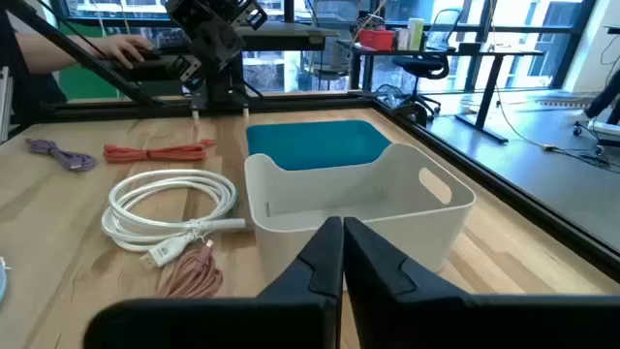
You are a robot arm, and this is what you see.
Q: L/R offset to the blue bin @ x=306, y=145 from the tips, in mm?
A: 26 mm left
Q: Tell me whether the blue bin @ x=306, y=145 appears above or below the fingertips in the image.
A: above
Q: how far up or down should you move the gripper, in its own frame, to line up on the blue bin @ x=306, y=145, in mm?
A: 71 mm down
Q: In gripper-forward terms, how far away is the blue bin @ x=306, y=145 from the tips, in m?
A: 0.368 m
